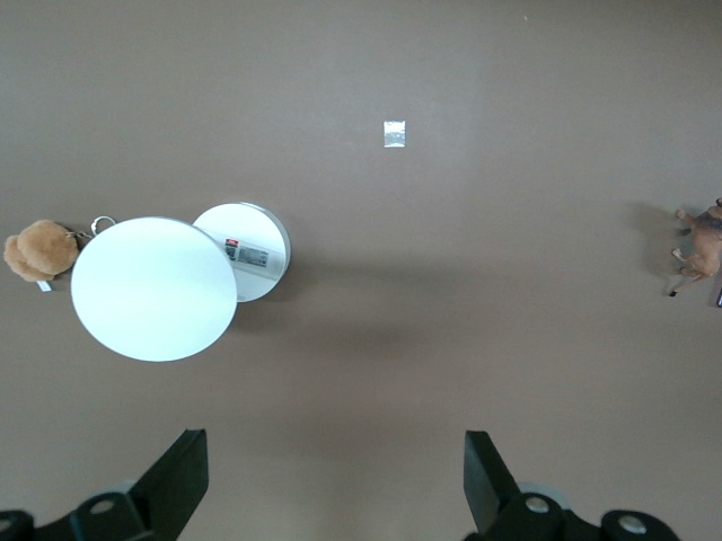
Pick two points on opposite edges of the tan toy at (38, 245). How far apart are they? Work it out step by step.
Actual size ~ 6.1 cm
Edges: (28, 227), (56, 275)
Size in the image = sqrt((56 - 28)**2 + (275 - 227)**2) = 56 px
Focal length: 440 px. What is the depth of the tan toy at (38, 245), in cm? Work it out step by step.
Depth = focal length * actual size / size in the image = 440 * 6.1 / 56 = 47.9 cm
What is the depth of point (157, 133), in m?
0.51
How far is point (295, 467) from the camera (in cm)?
61.1
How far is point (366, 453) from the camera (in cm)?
60.9
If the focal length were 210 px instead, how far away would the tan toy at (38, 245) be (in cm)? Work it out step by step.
Depth = focal length * actual size / size in the image = 210 * 6.1 / 56 = 22.9 cm
